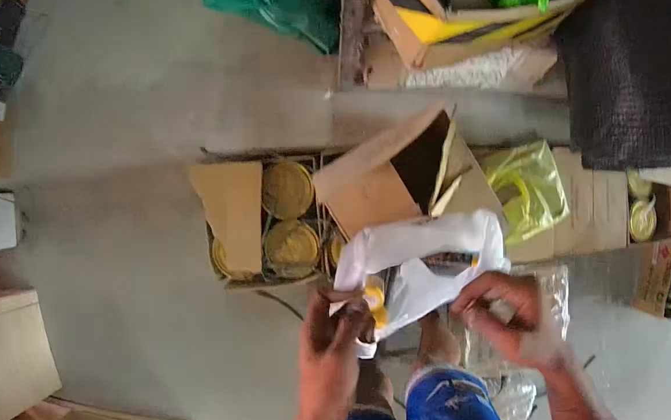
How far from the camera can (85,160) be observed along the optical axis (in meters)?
1.056

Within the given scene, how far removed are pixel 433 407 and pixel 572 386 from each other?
0.341 meters

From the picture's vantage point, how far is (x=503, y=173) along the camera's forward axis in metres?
0.898

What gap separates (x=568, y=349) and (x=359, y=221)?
0.515 metres

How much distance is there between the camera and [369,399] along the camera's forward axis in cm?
73.1

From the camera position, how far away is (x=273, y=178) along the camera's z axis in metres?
0.996

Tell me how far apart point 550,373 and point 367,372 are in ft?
2.174

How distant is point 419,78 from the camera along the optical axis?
87.9 centimetres

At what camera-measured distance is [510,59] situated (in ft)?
2.543

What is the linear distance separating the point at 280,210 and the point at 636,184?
1.217m

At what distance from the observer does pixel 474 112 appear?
98.2 cm

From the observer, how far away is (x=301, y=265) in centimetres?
99.1

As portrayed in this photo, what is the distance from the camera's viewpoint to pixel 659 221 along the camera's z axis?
44.72 inches

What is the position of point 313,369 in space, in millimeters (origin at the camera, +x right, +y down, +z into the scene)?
(-23, 150, 311)

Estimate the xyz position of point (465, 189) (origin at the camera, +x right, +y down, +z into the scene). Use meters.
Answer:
(0.287, -0.046, 0.751)

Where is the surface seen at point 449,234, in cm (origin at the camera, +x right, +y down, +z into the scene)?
(17.2, 3.7, 51.8)
